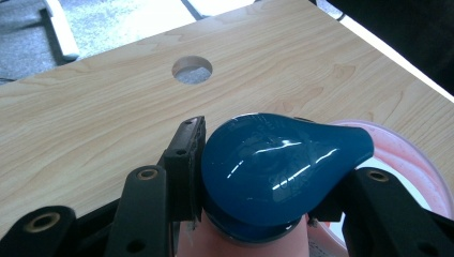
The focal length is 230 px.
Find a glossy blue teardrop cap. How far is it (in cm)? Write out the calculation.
Position in the image: (277, 157)
Opposite edges: (202, 159), (338, 182)
Apparent span = sqrt((338 - 202)^2 + (182 - 159)^2) = 138 px
True span ≈ 4.5 cm
Depth = focal length * true span / apparent span = 230 * 4.5 / 138 = 7.5 cm
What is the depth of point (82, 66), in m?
0.282
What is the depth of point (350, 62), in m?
0.314
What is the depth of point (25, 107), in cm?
24.6
